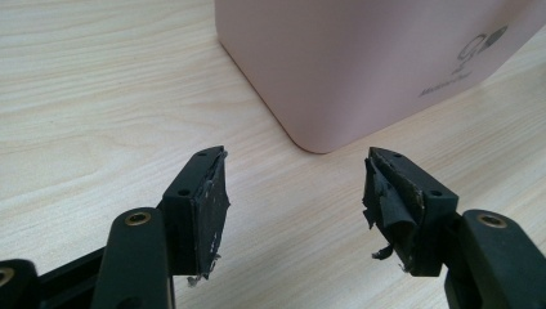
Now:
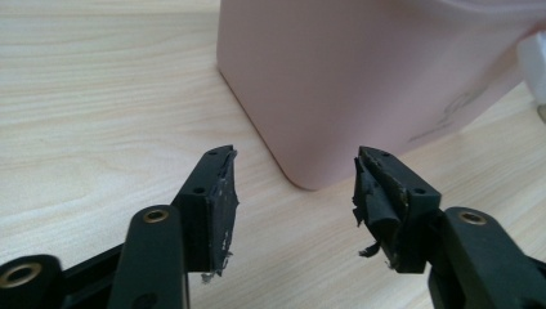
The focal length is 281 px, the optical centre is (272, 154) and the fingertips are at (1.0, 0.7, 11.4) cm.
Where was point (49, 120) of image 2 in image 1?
[57, 103]
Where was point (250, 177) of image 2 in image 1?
[256, 144]
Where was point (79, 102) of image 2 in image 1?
[84, 83]
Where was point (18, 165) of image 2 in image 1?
[32, 146]
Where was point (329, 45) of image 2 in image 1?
out of view
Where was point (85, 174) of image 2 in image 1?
[94, 151]
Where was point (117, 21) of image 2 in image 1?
[116, 2]
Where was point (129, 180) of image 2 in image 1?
[137, 154]
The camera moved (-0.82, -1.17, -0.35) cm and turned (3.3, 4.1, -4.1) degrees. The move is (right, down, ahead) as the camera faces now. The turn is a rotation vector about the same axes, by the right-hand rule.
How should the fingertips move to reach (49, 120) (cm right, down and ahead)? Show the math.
In image 1: (57, 103)
Lens distortion: small
With the camera's turn undone = (57, 103) rotated by (-3.3, -4.1, 4.1) degrees = (30, 100)
Parallax in y = 100 - 120 = -20 px
Pixels from centre = 100 - 154 = -54 px
Depth = (focal length × move down - pixels from centre × move ahead) / parallax = (281 × (-1.17) - (-54) × (-0.35)) / (-20) = (-328.77 - 18.9) / (-20) = -347.67 / (-20) = 17.4 cm
Right of the camera ≈ -14.0 cm
Down from the camera ≈ -2.1 cm
Offset = (right, down, depth) - fingertips = (-14.0, -2.1, 17.4) - (1.0, 0.7, 11.4) = (-15.0, -2.8, 6.0) cm
If I closed now, would that point be between the fingertips? no
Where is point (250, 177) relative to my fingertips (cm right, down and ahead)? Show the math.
In image 1: (256, 144)
Lens distortion: small
With the camera's turn undone = (256, 144) rotated by (-3.3, -4.1, 4.1) degrees = (236, 158)
Parallax in y = 158 - 177 = -19 px
Pixels from centre = 158 - 154 = 4 px
Depth = (focal length × move down - pixels from centre × move ahead) / parallax = (281 × (-1.17) - 4 × (-0.35)) / (-19) = (-328.77 - (-1.4)) / (-19) = -327.37 / (-19) = 17.2 cm
Right of the camera = (x - centre x) × depth / focal length = (250 - 272) × 17.2 / 281 = -1.3 cm
Down from the camera = (y - centre y) × depth / focal length = (177 - 154) × 17.2 / 281 = 1.4 cm
Offset = (right, down, depth) - fingertips = (-1.3, 1.4, 17.2) - (1.0, 0.7, 11.4) = (-2.3, 0.7, 5.8) cm
If I closed now, would that point be between the fingertips? no
